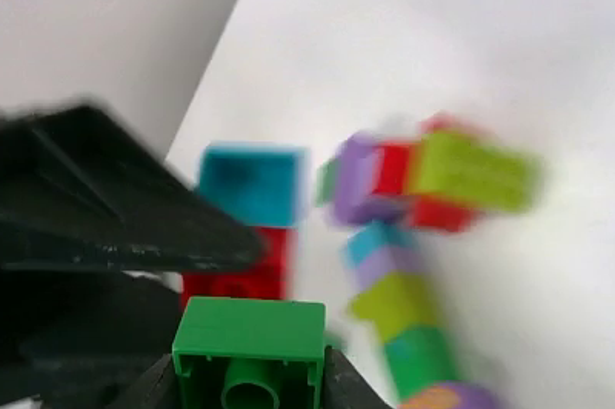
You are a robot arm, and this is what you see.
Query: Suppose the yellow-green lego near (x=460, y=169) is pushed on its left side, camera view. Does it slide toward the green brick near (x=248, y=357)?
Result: No
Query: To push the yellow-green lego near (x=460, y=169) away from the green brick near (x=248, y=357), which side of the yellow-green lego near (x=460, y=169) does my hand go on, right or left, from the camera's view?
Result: Left
